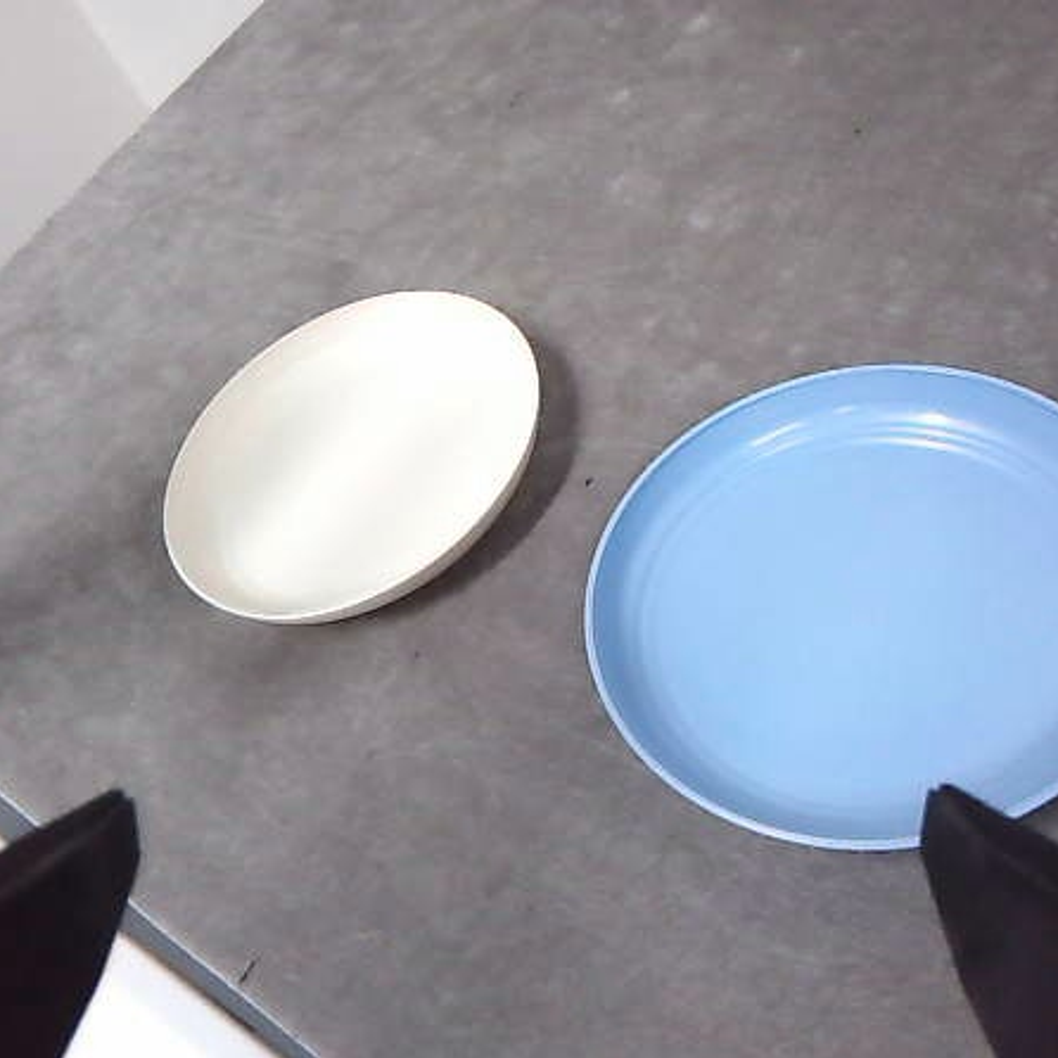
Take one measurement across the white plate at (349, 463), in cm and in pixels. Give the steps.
Actual size ~ 19.4 cm
Edges: (212, 601), (498, 314)
Size in the image = sqrt((498 - 212)**2 + (601 - 314)**2) = 405 px
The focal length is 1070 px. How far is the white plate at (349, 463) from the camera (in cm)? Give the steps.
Distance = focal length * actual size / size in the image = 1070 * 19.4 / 405 = 51.3 cm
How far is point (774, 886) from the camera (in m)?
0.360
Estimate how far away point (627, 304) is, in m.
0.534
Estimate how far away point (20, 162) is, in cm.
136.0
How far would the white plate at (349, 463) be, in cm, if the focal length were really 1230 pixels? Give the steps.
Distance = focal length * actual size / size in the image = 1230 * 19.4 / 405 = 58.9 cm
